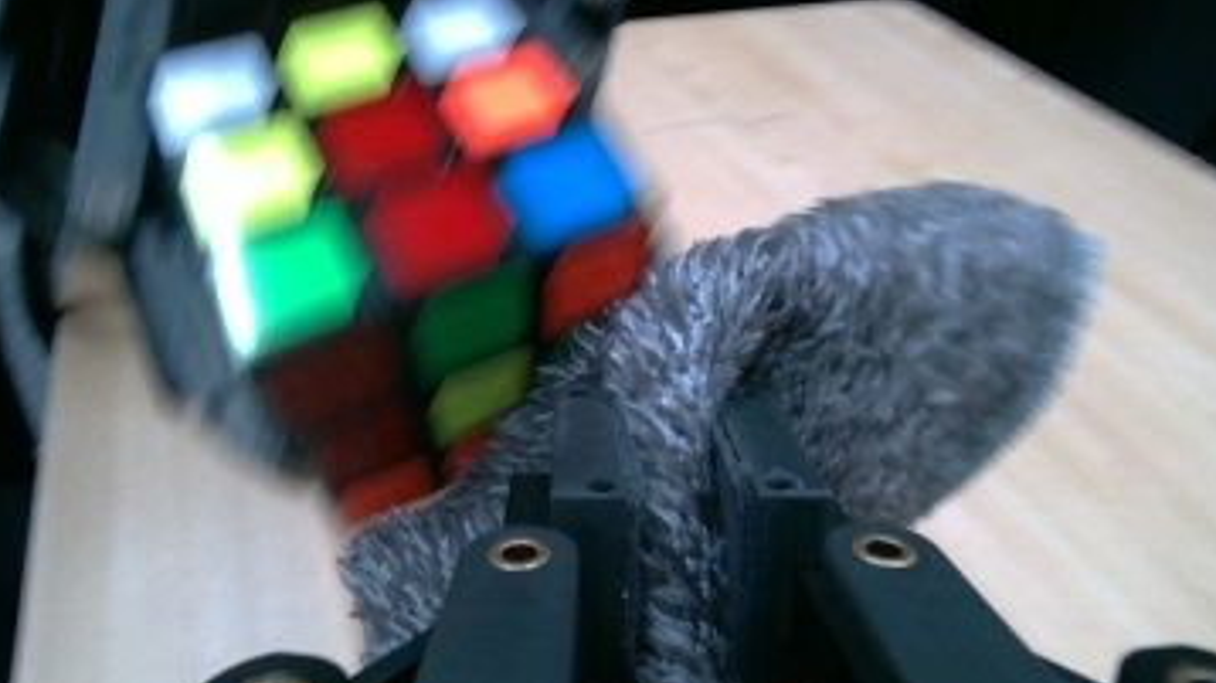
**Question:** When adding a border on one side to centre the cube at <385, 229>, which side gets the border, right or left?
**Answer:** left

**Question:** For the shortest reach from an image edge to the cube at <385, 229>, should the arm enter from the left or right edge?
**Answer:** left

